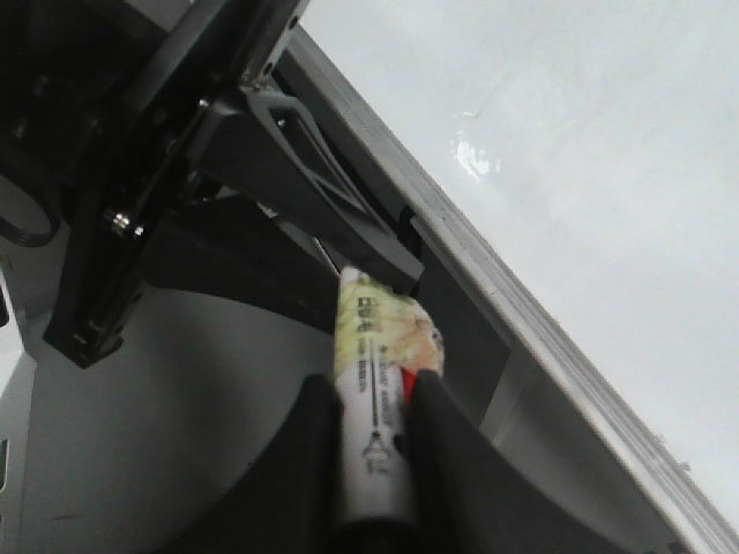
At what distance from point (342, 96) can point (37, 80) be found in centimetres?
25.0

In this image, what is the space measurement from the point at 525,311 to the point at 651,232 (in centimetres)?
6.6

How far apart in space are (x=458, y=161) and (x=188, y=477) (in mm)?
832

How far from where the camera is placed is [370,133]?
13.87 inches

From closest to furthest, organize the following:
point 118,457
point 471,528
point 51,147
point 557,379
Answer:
point 471,528
point 51,147
point 557,379
point 118,457

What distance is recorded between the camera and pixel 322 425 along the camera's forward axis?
9.0 cm

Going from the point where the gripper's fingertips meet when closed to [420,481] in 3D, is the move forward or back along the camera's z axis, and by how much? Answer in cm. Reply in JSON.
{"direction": "back", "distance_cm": 2.8}

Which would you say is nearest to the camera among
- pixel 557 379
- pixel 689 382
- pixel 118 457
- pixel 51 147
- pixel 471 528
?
pixel 471 528

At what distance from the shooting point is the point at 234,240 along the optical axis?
160 mm

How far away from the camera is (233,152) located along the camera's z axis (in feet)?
0.483

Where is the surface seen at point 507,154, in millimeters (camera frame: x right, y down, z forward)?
(70, -58, 296)

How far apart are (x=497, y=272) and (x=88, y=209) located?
0.651ft

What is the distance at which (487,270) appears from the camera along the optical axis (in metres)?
0.293

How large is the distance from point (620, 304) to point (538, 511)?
20.8cm

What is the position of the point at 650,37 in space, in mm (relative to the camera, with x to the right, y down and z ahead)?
(126, -103, 259)

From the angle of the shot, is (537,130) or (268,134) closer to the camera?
(268,134)

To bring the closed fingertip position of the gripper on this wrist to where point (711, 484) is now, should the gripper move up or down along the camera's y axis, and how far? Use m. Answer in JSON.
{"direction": "down", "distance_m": 0.055}

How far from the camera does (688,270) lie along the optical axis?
240mm

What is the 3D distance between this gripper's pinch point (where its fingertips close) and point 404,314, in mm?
28

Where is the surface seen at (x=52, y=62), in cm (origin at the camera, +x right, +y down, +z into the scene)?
(-7.8, -4.9, 13.8)

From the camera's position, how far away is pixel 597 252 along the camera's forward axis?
0.263 metres

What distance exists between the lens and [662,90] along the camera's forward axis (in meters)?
0.254

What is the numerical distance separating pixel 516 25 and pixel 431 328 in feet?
0.733

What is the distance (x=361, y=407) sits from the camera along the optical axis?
0.335ft

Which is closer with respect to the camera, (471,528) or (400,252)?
(471,528)

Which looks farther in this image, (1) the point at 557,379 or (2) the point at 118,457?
(2) the point at 118,457

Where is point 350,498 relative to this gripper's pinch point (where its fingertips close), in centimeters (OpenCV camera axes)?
(-0.4, 0.4, -3.0)
